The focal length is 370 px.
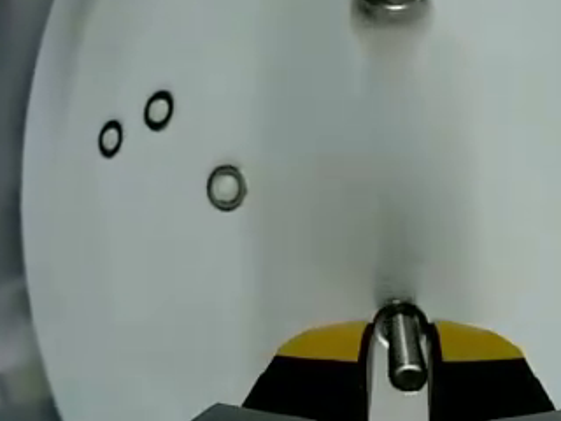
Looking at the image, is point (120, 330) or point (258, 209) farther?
point (120, 330)

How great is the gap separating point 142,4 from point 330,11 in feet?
0.35

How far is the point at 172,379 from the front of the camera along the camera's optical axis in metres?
0.17

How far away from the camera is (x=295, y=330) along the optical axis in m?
0.15

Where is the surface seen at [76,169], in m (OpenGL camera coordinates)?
(-0.115, 0.018, -0.184)

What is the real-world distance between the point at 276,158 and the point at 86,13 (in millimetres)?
164

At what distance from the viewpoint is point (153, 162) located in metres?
0.17

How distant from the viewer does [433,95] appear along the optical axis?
13.2 cm

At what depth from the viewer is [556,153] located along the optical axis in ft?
0.39

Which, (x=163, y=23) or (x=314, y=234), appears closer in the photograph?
(x=314, y=234)

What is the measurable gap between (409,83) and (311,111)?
0.135ft

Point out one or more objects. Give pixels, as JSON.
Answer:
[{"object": "small bolt", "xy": [407, 348]}]

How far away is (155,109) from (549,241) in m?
0.18

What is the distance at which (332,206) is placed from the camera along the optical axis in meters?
0.14

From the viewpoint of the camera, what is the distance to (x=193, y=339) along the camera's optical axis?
16.2 cm

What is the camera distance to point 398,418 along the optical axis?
0.448ft

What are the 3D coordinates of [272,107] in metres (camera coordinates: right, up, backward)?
(-0.004, 0.042, -0.151)
